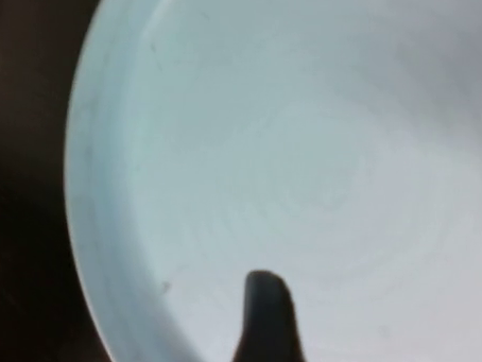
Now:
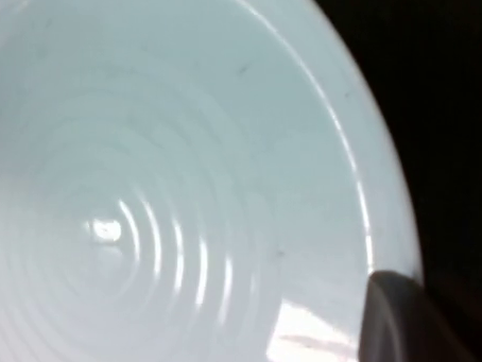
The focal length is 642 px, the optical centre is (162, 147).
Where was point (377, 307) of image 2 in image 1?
on the gripper
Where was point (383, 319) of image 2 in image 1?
on the gripper
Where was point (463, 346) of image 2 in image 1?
on the gripper
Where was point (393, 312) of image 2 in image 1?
on the gripper
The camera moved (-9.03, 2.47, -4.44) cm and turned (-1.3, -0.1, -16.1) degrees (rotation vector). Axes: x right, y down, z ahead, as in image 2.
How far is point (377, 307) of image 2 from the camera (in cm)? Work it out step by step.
Match in image 1: it moves with the camera, so can't triangulate
Depth by eye ~ 11.0 cm
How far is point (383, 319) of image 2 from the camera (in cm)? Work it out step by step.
Match in image 1: it moves with the camera, so can't triangulate
Depth by eye ~ 10.5 cm
